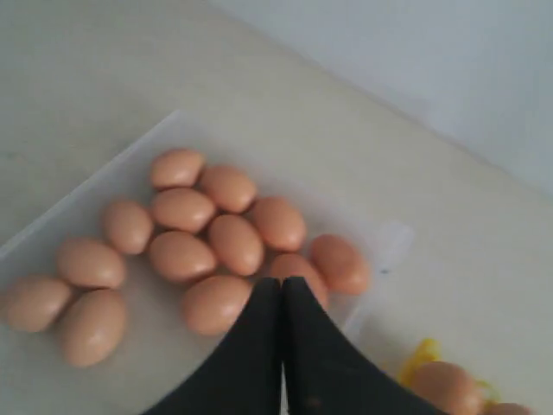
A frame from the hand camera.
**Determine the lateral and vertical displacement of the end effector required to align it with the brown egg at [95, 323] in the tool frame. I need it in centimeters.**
Left: 12.8cm and down: 12.3cm.

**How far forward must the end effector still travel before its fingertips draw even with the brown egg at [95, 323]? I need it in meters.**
0.156m.

